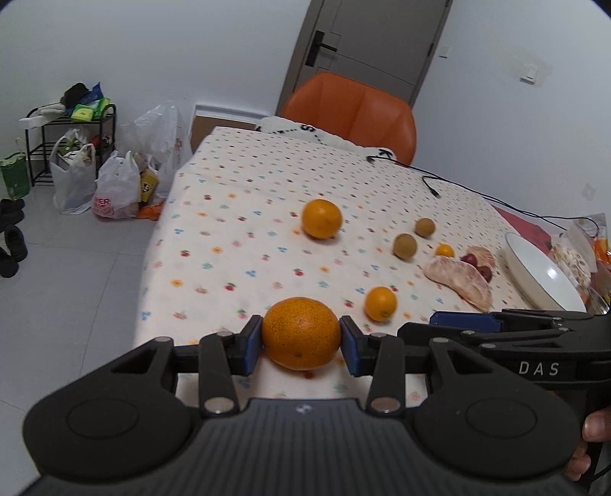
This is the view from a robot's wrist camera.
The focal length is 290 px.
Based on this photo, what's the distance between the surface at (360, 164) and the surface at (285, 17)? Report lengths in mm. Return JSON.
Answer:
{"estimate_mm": 1365}
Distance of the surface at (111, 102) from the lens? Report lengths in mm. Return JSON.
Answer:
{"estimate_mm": 1240}
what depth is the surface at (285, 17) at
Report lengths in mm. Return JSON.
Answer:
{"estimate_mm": 1187}
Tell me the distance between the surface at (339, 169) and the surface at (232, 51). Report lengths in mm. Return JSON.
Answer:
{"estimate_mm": 1378}
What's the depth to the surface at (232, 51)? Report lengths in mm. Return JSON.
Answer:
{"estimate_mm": 1268}
